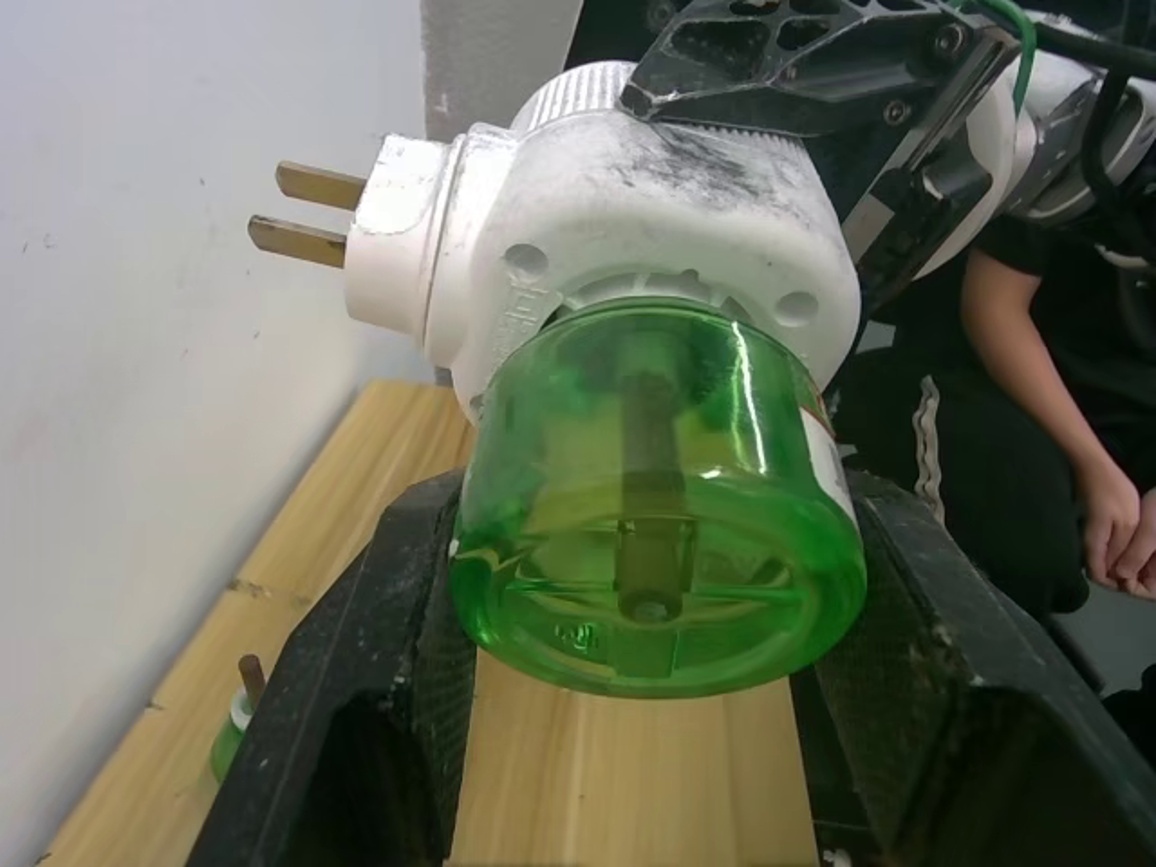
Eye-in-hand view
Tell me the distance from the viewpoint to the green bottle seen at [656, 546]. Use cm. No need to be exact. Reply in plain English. The green bottle seen at [656, 546] is at a depth of 6 centimetres.
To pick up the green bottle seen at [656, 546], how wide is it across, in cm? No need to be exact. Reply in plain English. The real width of the green bottle seen at [656, 546] is roughly 4 centimetres.
